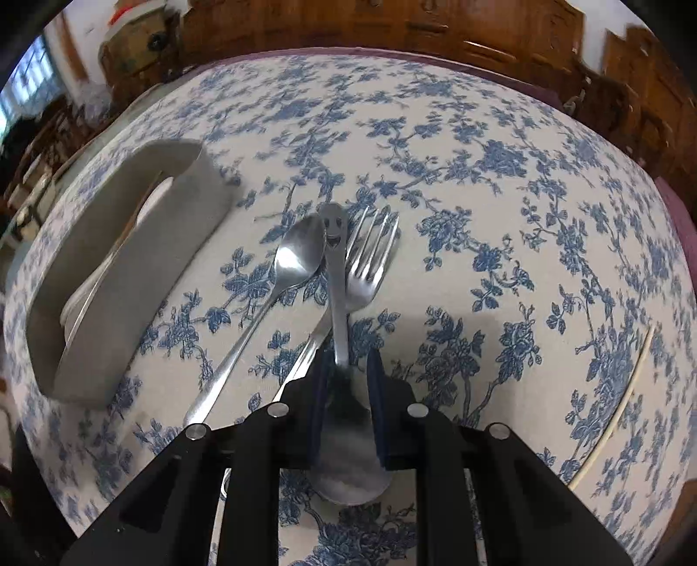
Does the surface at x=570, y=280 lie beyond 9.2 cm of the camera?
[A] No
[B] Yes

B

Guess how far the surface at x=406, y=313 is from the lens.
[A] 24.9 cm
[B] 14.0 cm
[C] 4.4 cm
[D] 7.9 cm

B

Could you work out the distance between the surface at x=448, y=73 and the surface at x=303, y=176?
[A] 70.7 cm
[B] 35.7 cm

B

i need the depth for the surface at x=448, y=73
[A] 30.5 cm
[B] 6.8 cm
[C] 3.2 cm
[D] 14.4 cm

A

